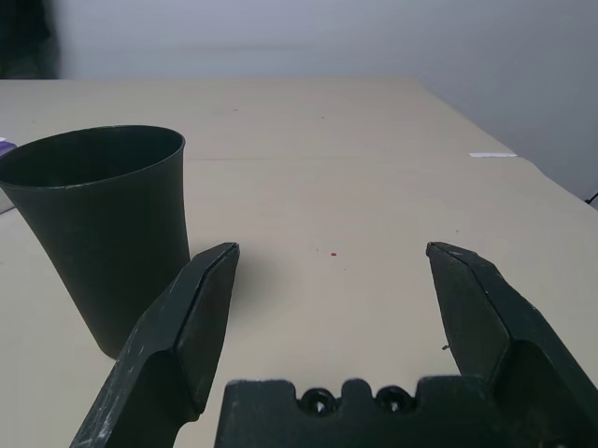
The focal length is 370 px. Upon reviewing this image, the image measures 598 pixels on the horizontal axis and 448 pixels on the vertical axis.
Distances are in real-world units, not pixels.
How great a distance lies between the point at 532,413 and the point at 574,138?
4.807 ft

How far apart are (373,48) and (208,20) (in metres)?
0.447

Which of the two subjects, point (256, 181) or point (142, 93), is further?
point (142, 93)

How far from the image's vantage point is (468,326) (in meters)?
0.095

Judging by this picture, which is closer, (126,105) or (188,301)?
(188,301)

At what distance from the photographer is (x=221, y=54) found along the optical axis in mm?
1010

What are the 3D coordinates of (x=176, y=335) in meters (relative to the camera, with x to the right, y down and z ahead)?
(-0.025, 0.024, 0.078)

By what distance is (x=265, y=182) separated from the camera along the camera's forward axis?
16.31 inches

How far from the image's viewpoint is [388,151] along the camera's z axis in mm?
498

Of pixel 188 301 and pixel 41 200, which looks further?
pixel 41 200

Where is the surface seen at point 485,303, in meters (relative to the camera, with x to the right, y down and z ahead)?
(0.046, 0.019, 0.088)

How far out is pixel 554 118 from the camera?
3.740 ft

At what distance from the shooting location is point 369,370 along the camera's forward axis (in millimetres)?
203

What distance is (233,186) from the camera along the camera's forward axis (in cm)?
40.7

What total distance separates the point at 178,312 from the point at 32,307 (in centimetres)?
22.6

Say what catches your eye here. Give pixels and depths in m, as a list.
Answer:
- cup [104,243]: 0.161 m

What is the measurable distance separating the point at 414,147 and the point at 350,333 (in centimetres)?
36.0

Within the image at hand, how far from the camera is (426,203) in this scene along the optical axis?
36.9cm
